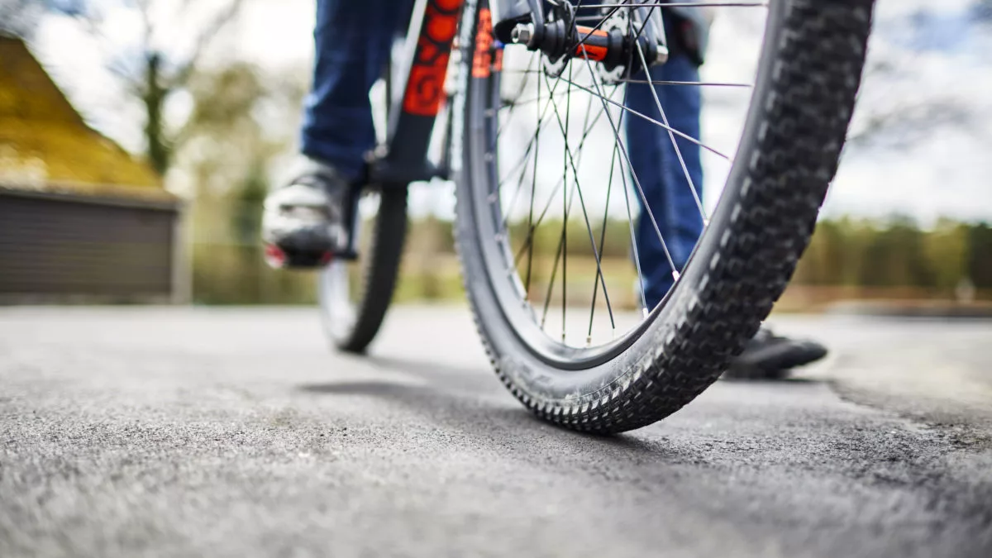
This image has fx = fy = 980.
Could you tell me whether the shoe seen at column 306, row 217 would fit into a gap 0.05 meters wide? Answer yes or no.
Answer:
no
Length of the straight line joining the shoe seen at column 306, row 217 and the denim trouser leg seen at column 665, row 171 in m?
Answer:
0.51
